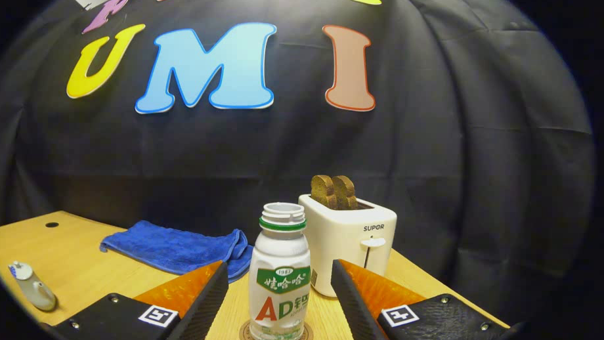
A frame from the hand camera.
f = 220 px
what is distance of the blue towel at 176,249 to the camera approximately 13.7 inches
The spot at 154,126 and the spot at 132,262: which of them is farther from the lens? the spot at 154,126
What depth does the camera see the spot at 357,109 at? approximately 20.2 inches
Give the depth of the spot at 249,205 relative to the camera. approximately 18.8 inches
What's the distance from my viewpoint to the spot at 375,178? approximately 21.0 inches
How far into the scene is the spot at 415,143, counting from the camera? approximately 21.1 inches
